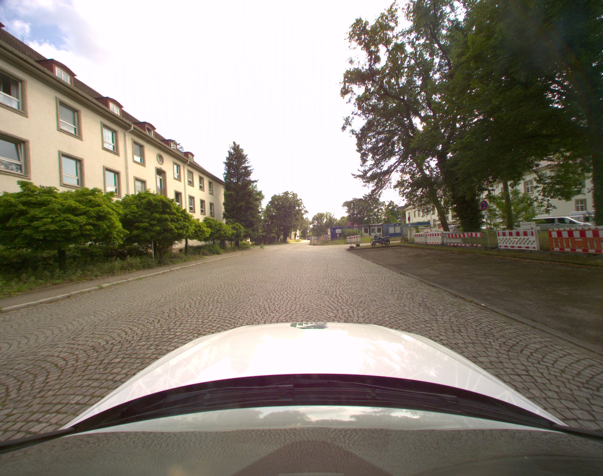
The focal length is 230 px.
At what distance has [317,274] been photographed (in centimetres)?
899

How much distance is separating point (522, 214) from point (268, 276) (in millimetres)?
29786

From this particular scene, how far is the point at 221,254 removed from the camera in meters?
27.4

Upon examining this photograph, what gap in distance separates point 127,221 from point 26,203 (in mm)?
5465

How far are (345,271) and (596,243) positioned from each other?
912 cm

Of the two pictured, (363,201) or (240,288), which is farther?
(363,201)

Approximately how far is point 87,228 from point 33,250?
3.17 metres

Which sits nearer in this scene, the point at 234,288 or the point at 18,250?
the point at 234,288

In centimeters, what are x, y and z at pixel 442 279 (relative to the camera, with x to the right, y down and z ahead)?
(435, 134, 716)

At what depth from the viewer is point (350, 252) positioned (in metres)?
21.4

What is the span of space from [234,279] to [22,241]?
8530 mm

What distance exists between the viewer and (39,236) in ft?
29.1

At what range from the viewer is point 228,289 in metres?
6.94

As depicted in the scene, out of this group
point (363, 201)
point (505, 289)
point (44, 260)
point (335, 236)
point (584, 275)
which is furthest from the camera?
point (335, 236)

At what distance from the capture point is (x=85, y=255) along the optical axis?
14.2 meters

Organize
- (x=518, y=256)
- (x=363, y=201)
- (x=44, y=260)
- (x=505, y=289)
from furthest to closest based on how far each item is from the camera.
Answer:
1. (x=363, y=201)
2. (x=44, y=260)
3. (x=518, y=256)
4. (x=505, y=289)

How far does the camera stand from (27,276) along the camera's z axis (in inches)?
363

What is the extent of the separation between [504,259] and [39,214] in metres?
19.4

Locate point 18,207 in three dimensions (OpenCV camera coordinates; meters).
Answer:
(-11.03, -1.09, 8.67)

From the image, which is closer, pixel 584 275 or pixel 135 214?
pixel 584 275

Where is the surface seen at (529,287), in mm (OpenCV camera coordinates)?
(5554, 1239, 5602)

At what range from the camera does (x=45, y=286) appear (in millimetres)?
8945

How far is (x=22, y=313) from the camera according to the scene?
604 cm
